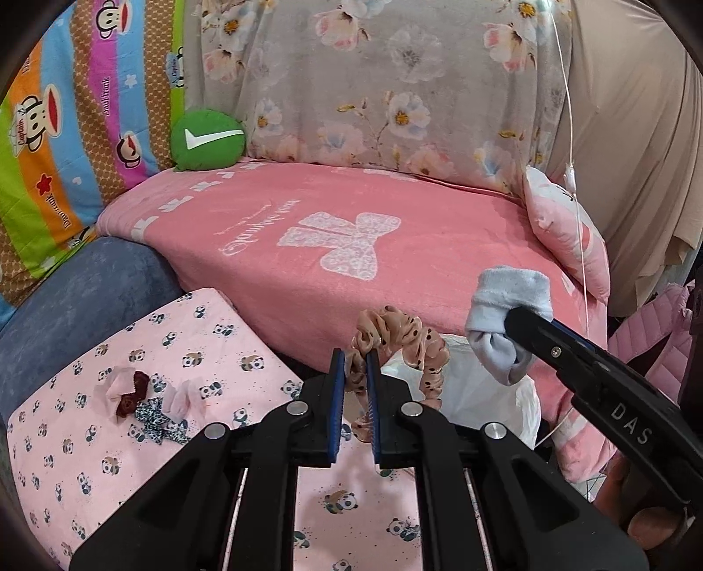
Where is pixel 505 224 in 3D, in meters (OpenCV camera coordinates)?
(0.425, -0.185, 0.685)

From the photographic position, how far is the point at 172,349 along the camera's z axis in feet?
1.14

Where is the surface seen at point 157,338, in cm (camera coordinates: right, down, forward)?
(-33.5, 8.5, 35.7)

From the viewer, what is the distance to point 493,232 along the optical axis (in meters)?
0.63

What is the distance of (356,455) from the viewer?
0.27 metres

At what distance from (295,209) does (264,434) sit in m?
0.64

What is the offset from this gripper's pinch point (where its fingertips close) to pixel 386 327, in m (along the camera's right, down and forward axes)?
(0.013, -0.017, -0.006)

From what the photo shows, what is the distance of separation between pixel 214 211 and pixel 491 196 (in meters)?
0.89

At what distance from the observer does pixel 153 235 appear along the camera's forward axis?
551 millimetres

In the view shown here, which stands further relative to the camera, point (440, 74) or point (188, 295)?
point (440, 74)

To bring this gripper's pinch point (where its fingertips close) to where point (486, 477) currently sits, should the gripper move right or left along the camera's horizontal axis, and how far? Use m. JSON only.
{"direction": "right", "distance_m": 0.033}

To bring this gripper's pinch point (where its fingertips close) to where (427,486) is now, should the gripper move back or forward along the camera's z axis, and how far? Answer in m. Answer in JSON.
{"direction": "back", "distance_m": 0.083}

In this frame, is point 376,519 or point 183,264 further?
point 183,264

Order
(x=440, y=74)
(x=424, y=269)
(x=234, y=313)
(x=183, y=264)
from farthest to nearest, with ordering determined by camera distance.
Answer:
(x=440, y=74) → (x=183, y=264) → (x=424, y=269) → (x=234, y=313)

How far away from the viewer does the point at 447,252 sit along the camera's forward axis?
54.9 centimetres

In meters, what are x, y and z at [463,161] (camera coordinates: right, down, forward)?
(0.365, -0.438, 0.813)

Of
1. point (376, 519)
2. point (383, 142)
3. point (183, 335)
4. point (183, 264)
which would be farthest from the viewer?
point (383, 142)

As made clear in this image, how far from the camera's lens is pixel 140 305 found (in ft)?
1.80

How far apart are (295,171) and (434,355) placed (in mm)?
921

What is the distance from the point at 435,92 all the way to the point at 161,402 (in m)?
1.02

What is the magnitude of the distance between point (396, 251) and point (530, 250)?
14.56 inches

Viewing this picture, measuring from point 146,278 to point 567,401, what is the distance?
101.9 cm

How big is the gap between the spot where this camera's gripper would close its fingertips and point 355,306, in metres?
0.31

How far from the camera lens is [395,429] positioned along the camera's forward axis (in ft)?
0.23

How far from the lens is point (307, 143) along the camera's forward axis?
0.95 m

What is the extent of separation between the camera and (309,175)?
2.839 ft
